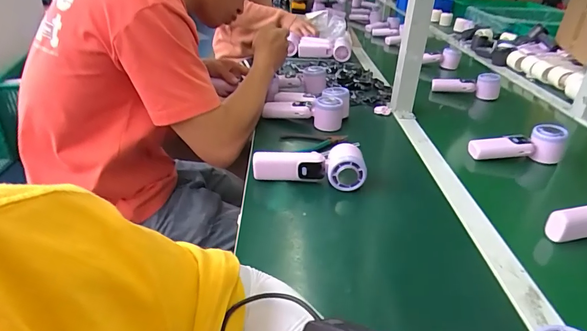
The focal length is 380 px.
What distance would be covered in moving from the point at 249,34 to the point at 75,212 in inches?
54.32

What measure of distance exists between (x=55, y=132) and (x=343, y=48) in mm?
825

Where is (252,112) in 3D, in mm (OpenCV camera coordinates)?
(-76, -100, 725)

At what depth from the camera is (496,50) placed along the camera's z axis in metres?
1.19

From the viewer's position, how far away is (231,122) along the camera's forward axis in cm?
70.1

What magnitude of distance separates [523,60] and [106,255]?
1293 millimetres

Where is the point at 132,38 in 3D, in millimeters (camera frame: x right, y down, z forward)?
(-235, -186, 572)

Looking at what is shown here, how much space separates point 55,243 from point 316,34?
1331 mm

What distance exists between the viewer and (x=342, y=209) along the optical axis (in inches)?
22.56

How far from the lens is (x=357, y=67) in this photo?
3.666 feet

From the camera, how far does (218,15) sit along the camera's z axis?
77.4cm

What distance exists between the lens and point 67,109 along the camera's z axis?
625 mm

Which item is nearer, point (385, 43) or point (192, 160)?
point (192, 160)

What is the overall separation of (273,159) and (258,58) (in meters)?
0.33

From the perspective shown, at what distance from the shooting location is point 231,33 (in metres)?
1.55

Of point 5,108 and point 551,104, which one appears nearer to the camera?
point 551,104

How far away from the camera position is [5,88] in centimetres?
188.3

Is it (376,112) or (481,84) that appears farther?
(481,84)

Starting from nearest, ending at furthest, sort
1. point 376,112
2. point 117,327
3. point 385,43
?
point 117,327 < point 376,112 < point 385,43

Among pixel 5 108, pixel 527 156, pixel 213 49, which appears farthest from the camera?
pixel 5 108

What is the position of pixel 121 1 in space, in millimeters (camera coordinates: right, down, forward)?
(-245, -234, 559)

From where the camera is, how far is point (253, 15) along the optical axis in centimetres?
137.2
